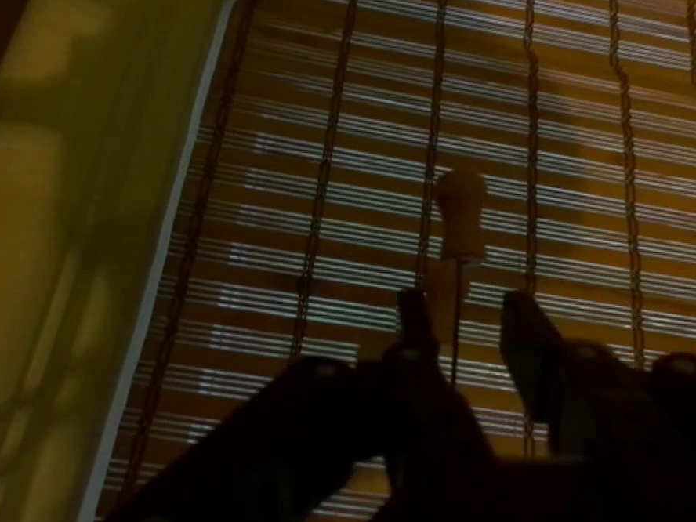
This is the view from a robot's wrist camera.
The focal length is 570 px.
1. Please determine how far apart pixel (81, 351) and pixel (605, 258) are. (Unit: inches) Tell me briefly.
Pixel (81, 351) and pixel (605, 258) sit about 8.9 inches from each other.
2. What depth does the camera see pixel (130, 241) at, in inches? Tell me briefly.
The range from the camera to pixel (130, 241) is 8.7 inches.
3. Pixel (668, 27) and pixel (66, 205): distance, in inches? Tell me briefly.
From pixel (668, 27) to pixel (66, 205) it is 13.2 inches.
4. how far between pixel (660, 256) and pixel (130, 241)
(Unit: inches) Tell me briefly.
Measured point to point, pixel (660, 256) and pixel (130, 241) are 9.3 inches apart.
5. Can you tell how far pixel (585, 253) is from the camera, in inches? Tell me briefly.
The camera sees pixel (585, 253) at a depth of 10.5 inches.
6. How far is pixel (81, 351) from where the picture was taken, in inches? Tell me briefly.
In this image, the depth of pixel (81, 351) is roughly 8.0 inches.
